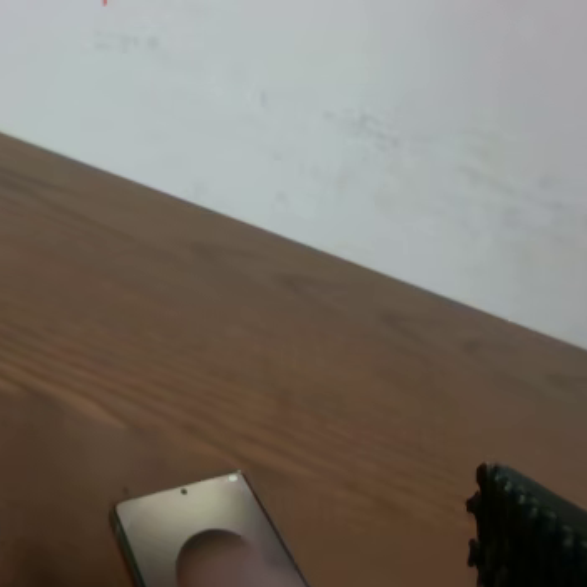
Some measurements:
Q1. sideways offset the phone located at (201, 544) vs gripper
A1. About 0.8 in to the left, I think.

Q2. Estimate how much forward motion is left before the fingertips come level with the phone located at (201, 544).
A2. About 4.3 in, forward only.

